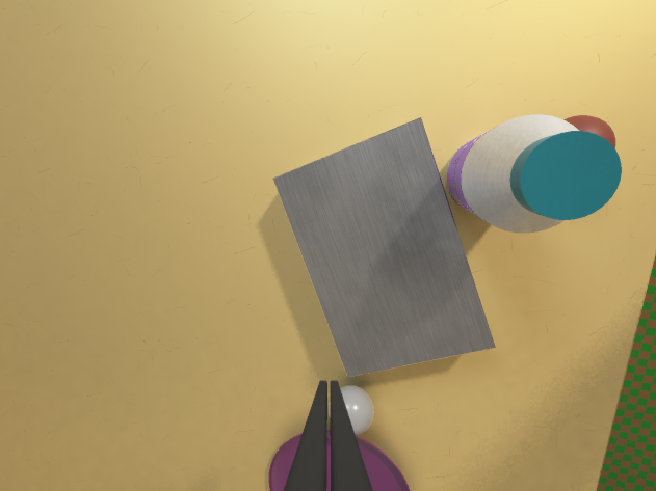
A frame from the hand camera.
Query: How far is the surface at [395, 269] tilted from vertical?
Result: 90 deg.
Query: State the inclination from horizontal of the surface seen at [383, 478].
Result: 0 deg.
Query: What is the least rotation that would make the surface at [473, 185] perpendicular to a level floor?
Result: 26 deg.
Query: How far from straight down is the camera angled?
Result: 18 deg.
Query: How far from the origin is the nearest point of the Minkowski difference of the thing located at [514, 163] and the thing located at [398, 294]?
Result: 4 mm.
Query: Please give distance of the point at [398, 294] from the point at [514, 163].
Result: 137 mm.
